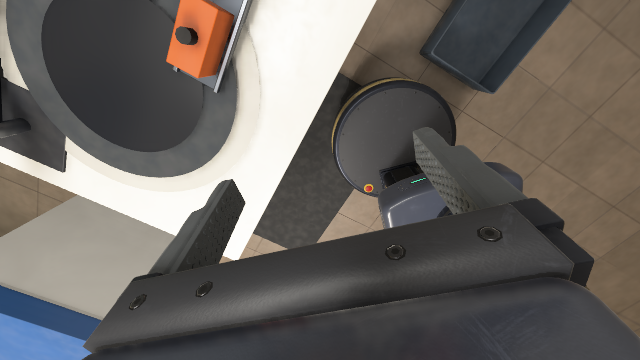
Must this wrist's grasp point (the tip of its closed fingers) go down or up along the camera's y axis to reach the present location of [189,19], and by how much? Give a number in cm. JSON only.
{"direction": "up", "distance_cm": 21.5}

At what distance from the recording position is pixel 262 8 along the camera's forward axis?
0.412 metres

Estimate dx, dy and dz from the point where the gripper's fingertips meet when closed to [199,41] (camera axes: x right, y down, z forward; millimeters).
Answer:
(-173, -191, 206)

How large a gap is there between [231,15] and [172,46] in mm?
100

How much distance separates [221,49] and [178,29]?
8.1 centimetres

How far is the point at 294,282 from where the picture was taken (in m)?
0.061

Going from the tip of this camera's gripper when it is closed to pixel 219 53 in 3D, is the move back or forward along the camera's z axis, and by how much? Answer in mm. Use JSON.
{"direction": "forward", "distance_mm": 257}

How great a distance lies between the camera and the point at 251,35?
430mm

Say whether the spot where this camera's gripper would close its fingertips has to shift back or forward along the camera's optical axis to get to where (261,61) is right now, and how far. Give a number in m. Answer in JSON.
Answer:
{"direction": "forward", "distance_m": 0.291}

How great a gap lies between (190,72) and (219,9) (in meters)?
0.097

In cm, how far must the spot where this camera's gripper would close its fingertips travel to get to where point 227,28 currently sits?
36.4

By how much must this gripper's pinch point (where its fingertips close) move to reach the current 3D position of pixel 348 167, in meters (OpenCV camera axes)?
(0.139, -0.055, 1.099)

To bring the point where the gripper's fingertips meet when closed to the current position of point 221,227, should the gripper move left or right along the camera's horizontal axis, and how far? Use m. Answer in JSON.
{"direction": "left", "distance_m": 0.053}

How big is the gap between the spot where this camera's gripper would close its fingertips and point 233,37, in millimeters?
360

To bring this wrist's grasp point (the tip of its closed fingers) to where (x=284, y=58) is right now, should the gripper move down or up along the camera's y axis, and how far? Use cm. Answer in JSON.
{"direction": "up", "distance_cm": 20.6}

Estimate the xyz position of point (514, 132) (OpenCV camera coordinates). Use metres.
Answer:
(1.075, -0.262, 1.405)

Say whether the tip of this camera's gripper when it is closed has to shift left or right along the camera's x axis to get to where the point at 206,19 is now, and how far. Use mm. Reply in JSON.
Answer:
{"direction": "left", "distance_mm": 157}

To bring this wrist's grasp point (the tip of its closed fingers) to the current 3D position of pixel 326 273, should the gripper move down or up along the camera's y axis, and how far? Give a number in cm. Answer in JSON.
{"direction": "down", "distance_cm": 2.8}

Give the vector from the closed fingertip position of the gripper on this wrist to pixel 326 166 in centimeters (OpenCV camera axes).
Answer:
(3.8, -7.6, 138.4)

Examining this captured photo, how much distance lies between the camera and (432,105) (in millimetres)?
1120
